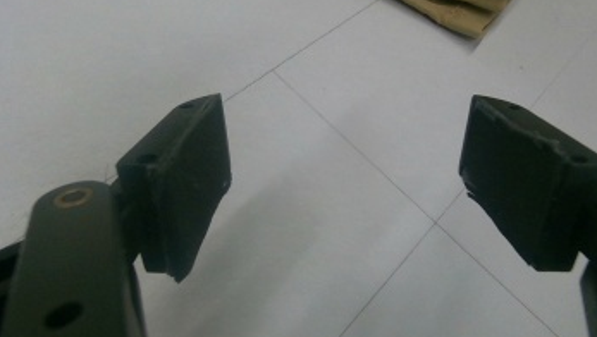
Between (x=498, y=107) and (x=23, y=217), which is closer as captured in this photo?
(x=498, y=107)

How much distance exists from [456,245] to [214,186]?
92 millimetres

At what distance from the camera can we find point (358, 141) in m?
0.151

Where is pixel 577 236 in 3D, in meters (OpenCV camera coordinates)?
(0.059, 0.014, 0.075)

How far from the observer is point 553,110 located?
6.69 inches

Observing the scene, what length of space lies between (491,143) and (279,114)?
0.085 m

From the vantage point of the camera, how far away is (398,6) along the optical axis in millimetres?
188

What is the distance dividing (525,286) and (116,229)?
13.8cm

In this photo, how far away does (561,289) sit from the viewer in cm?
13.5

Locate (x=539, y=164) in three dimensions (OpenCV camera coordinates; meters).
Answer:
(0.051, -0.001, 0.077)

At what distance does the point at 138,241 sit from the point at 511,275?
0.420 ft

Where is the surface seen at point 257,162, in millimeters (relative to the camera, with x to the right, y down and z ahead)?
(-16, -2, 144)

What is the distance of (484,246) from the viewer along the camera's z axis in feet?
0.455

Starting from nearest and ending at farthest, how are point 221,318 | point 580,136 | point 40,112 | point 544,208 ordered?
point 544,208
point 221,318
point 40,112
point 580,136

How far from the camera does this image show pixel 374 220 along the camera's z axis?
0.455 ft

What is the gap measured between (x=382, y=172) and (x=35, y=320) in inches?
4.66

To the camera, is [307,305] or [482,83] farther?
[482,83]

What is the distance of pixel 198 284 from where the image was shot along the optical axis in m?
0.124

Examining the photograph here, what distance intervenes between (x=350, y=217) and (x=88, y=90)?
0.112m

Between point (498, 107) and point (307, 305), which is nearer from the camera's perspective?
point (498, 107)

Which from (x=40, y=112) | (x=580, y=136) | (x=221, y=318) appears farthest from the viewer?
(x=580, y=136)

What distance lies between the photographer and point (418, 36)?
7.06 inches

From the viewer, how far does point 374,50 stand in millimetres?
172
